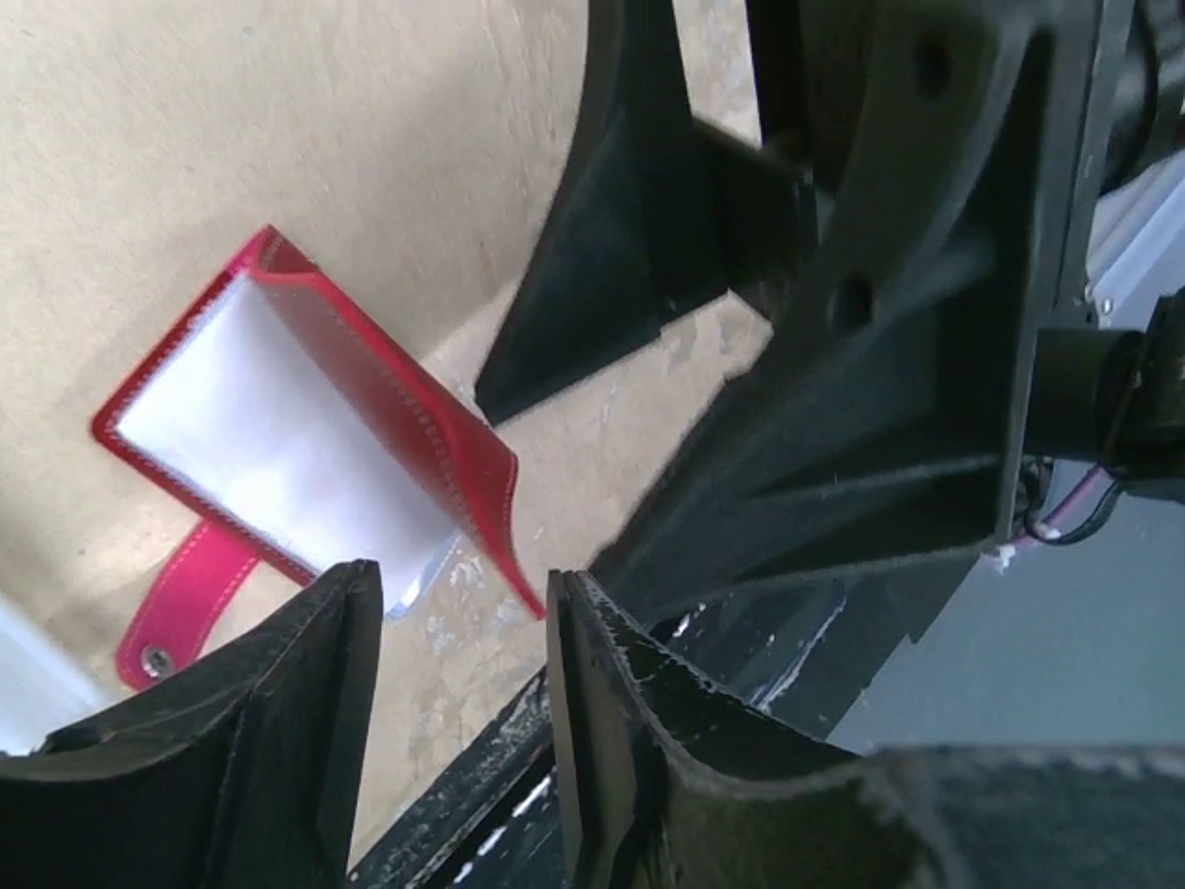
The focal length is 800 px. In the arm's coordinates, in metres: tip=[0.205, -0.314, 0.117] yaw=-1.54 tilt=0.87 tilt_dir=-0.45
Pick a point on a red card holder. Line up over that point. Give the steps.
Red card holder: pixel (276, 415)
Going straight down, the gripper lands at: (303, 494)
Offset right in the picture ~ -0.008 m
Offset up in the picture ~ 0.024 m
Picture right, in the arm's axes = (cos(yaw), sin(yaw)) = (cos(-1.54), sin(-1.54)) = (0.031, -1.000)
Picture up, in the arm's axes = (-sin(yaw), cos(yaw)) = (1.000, 0.031)
Move = offset right * picture right + offset up * picture up = -0.008 * (0.031, -1.000) + 0.024 * (1.000, 0.031) = (0.024, 0.009) m
Goal = tip + move = (0.205, -0.314) + (0.024, 0.009) = (0.229, -0.305) m
Distance to move = sqrt(0.024**2 + 0.009**2) = 0.026 m
Lined up before moving (within 0.02 m)? 0.026 >= 0.02, so no
